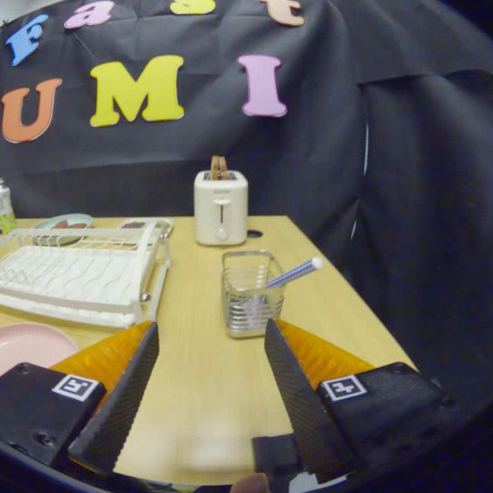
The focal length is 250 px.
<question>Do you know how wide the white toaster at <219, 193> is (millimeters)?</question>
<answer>117 mm</answer>
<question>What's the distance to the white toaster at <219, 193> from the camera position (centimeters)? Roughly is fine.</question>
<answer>52 cm</answer>
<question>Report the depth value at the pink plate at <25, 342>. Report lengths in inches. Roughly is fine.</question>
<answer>9 in</answer>
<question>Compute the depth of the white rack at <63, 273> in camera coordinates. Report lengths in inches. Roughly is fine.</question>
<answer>17 in</answer>
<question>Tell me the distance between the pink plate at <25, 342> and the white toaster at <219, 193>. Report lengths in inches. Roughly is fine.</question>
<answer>19 in</answer>
